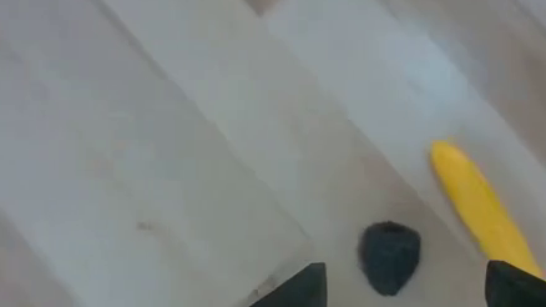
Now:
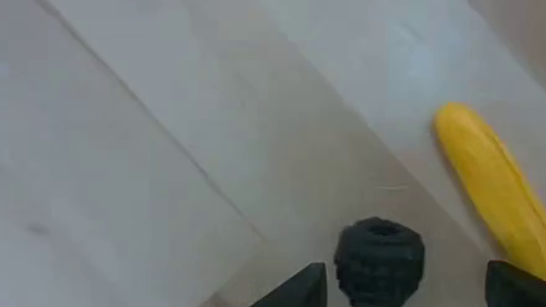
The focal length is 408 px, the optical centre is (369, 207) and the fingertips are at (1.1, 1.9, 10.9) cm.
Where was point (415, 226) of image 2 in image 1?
[416, 227]
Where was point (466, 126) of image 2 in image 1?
[453, 158]
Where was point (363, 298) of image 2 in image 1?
[377, 278]
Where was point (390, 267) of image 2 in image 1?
[396, 256]
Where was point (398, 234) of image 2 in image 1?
[403, 232]
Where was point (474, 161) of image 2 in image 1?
[458, 183]
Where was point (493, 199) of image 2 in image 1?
[471, 209]
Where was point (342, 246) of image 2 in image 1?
[362, 241]
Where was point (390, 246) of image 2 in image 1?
[397, 241]
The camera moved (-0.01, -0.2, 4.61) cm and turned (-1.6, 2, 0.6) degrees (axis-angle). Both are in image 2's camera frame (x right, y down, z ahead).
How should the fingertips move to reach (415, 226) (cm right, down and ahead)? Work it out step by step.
Same point in image 1: (416, 227)
Lens distortion: small
Without the rotation = (416, 227) rotated by (1.6, -2, -0.6) degrees = (402, 215)
Parallax in x = 402 - 415 = -13 px
Pixels from centre = 402 - 369 = 33 px
Depth = (focal length * move right - pixels from centre * move ahead) / parallax = (408 * (-0.01) - 33 * 4.61) / (-13) = (-4.08 - 152.13) / (-13) = -156.21 / (-13) = 12.0 cm
Right of the camera = (x - centre x) * depth / focal length = (415 - 369) * 12.0 / 408 = 1.4 cm
Down from the camera = (y - centre y) * depth / focal length = (226 - 207) * 12.0 / 408 = 0.6 cm
Offset = (right, down, depth) - fingertips = (1.4, 0.6, 12.0) - (1.1, 1.9, 10.9) = (0.3, -1.3, 1.1) cm
Between the fingers? maybe
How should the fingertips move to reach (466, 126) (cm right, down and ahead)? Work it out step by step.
Same point in image 1: (453, 158)
Lens distortion: small
Without the rotation = (453, 158) rotated by (1.6, -2, -0.6) degrees = (438, 146)
Parallax in x = 438 - 466 = -28 px
Pixels from centre = 438 - 369 = 69 px
Depth = (focal length * move right - pixels from centre * move ahead) / parallax = (408 * (-0.01) - 69 * 4.61) / (-28) = (-4.08 - 318.09) / (-28) = -322.17 / (-28) = 11.5 cm
Right of the camera = (x - centre x) * depth / focal length = (466 - 369) * 11.5 / 408 = 2.7 cm
Down from the camera = (y - centre y) * depth / focal length = (126 - 207) * 11.5 / 408 = -2.3 cm
Offset = (right, down, depth) - fingertips = (2.7, -2.3, 11.5) - (1.1, 1.9, 10.9) = (1.6, -4.2, 0.6) cm
Between the fingers? no
